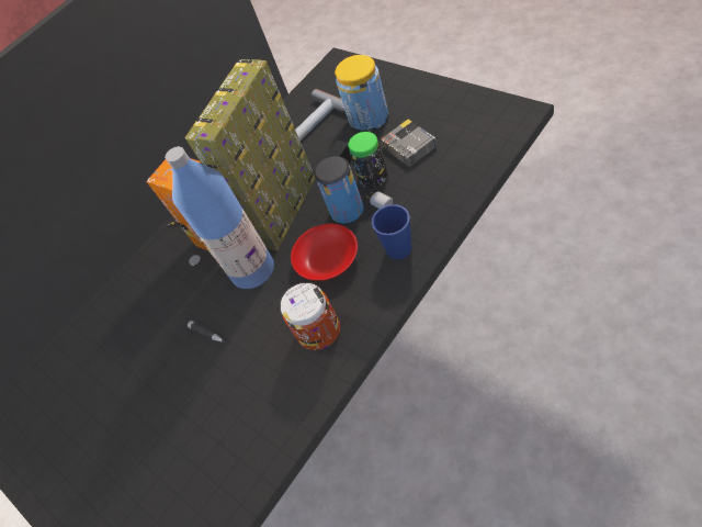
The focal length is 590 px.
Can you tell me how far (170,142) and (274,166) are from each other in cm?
56.9

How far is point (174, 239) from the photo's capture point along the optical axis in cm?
121.7

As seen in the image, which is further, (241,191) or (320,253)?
(320,253)

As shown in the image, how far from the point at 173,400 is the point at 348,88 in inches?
26.43

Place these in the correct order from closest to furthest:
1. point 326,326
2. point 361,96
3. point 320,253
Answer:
1. point 326,326
2. point 320,253
3. point 361,96

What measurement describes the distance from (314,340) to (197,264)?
1.124 ft

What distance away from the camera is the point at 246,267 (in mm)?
1047

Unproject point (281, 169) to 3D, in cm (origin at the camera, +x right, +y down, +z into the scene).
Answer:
(-12.9, -17.4, 109.2)

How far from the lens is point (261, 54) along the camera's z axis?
1645mm

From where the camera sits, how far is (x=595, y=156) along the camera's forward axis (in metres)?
2.237

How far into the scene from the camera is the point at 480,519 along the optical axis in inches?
64.04

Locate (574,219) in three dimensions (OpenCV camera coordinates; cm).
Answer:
(79.6, -15.8, 210.2)

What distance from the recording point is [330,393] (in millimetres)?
939

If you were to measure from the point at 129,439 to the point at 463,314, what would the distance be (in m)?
1.267

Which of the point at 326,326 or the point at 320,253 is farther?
the point at 320,253

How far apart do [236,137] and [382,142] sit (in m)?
0.361

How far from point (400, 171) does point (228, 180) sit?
361mm

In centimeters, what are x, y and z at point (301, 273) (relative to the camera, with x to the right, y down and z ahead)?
(-8.9, 1.9, 105.3)

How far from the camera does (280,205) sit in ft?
3.648

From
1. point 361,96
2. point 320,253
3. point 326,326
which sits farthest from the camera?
point 361,96

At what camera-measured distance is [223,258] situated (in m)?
1.020

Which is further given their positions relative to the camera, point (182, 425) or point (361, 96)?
point (361, 96)

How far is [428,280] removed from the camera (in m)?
1.018
